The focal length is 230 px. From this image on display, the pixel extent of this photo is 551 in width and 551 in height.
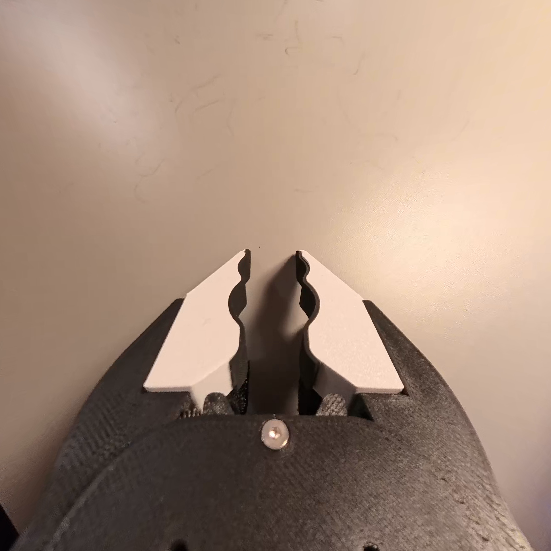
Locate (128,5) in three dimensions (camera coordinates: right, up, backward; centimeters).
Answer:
(-13.7, 25.2, -21.6)

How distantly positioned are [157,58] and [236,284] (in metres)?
0.23

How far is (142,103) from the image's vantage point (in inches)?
7.45

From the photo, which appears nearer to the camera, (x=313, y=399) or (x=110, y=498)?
(x=110, y=498)

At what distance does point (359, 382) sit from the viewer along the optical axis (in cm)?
6.6

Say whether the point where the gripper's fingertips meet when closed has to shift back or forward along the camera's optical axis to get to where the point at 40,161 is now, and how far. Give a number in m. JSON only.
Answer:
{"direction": "forward", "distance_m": 0.024}

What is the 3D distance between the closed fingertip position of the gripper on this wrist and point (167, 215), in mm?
82

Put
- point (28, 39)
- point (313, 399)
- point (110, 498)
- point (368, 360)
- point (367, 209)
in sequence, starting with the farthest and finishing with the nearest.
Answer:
point (28, 39), point (367, 209), point (313, 399), point (368, 360), point (110, 498)

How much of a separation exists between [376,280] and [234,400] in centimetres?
11.5

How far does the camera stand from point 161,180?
172 millimetres

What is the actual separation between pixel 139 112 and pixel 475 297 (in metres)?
0.28

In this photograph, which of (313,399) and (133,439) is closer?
(133,439)

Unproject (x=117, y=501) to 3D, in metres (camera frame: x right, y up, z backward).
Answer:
(-0.028, -0.040, -0.041)

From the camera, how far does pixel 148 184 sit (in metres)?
0.17

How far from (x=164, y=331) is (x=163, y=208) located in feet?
0.39

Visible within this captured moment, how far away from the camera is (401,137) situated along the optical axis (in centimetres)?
17.6

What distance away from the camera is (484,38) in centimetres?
19.7

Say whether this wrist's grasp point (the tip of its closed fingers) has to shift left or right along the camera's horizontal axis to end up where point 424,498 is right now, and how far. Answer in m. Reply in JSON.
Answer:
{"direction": "right", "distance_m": 0.029}

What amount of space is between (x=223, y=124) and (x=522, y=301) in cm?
24.1

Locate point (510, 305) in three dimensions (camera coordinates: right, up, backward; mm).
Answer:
(147, -19, -145)

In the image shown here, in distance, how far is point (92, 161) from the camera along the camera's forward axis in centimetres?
17.7

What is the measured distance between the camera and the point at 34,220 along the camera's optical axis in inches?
6.53

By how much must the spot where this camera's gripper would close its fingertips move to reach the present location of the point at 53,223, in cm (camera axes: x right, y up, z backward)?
(-15.7, 2.4, -1.1)

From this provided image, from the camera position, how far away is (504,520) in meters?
0.04

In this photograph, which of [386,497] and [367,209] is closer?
[386,497]

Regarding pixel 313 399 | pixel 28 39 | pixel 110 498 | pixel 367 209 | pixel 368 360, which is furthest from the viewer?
pixel 28 39

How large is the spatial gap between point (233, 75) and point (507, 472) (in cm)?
32.5
